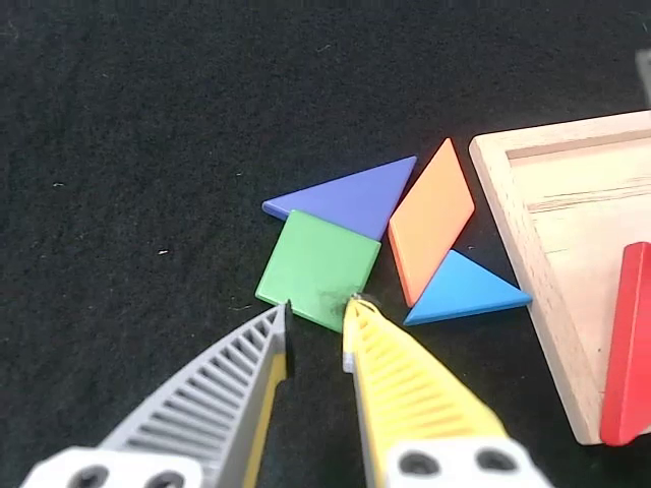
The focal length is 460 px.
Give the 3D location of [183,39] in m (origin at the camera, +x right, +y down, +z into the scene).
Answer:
(-0.061, -0.093, 0.218)

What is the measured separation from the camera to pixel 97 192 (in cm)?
18.4

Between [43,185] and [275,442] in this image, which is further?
[43,185]

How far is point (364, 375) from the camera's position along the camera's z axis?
10.1 cm

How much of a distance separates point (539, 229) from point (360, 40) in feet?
0.387

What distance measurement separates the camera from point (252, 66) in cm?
21.2

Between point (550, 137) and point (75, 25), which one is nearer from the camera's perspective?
point (550, 137)

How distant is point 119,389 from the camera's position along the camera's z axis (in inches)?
6.10

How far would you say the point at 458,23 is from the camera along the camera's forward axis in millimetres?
223

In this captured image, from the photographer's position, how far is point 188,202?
7.20 inches

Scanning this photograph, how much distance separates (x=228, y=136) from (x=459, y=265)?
107 mm

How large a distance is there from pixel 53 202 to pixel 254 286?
3.43 inches

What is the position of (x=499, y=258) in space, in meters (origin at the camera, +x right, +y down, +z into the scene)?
(0.071, 0.008, 0.177)

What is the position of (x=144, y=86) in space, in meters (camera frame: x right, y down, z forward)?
(-0.075, -0.067, 0.206)

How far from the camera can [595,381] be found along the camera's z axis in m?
0.155

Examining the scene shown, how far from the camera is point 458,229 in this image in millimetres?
173

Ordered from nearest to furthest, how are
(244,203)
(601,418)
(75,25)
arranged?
(601,418) < (244,203) < (75,25)

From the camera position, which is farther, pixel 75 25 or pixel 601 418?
pixel 75 25

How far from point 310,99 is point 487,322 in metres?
0.118

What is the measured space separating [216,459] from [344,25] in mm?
202

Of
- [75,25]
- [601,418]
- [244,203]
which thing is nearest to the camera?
[601,418]

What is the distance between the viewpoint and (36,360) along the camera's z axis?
158 mm

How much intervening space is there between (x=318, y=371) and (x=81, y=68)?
6.67 inches
